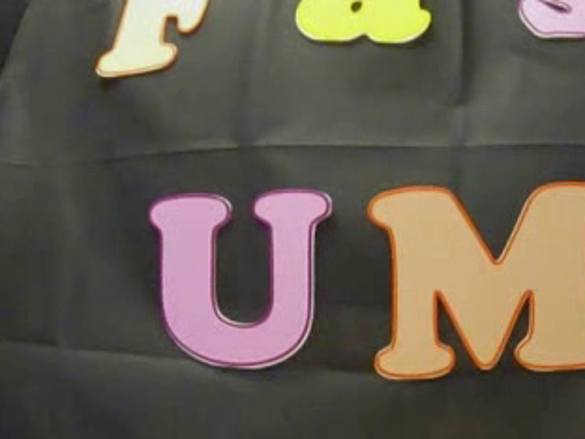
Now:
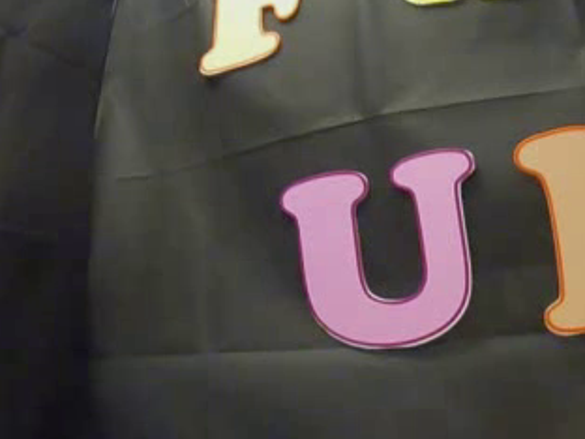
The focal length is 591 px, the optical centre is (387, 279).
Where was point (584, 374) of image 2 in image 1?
[406, 416]
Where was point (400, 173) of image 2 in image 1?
[261, 206]
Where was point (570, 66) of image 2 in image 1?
[442, 124]
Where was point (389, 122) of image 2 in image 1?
[260, 154]
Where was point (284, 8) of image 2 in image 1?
[187, 21]
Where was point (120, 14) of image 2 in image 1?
out of view
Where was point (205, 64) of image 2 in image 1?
[102, 66]
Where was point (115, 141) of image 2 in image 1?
[7, 128]
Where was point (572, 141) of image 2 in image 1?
[425, 200]
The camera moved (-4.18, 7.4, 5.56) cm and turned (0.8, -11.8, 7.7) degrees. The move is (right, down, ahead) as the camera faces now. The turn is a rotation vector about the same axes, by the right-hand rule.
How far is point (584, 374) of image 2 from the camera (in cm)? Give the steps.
Same point in image 1: (406, 416)
Lens distortion: too large to triangulate
Depth by eye ≈ 75.2 cm
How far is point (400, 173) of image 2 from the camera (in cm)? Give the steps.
Same point in image 1: (261, 206)
Lens distortion: too large to triangulate
Depth by eye ≈ 84.0 cm
